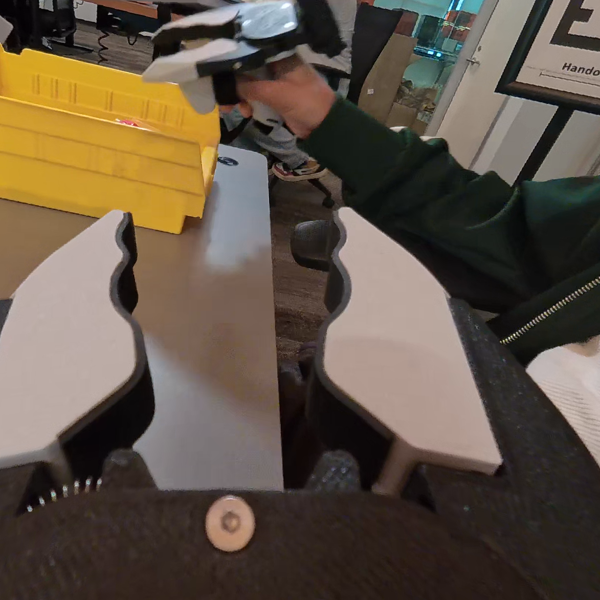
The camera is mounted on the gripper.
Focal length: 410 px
Input: Camera distance of point x=399, y=110?
Output: 4.22 meters
Input: Depth to point x=294, y=96, please.
Output: 0.37 meters
Input: Tell me how far into the scene point x=454, y=95 sits, measured from the camera.
Output: 3.53 meters
Input: Point x=567, y=154 is how far from the camera?
Output: 2.68 meters
Input: Depth to point x=369, y=93, please.
Output: 4.02 meters
Input: Say the depth of point x=185, y=70.
Output: 0.32 meters
Input: How far is point x=0, y=105 from me, looking through this camera?
Output: 0.28 meters
Input: distance from point x=567, y=154 to point x=294, y=96?
Output: 2.89 meters
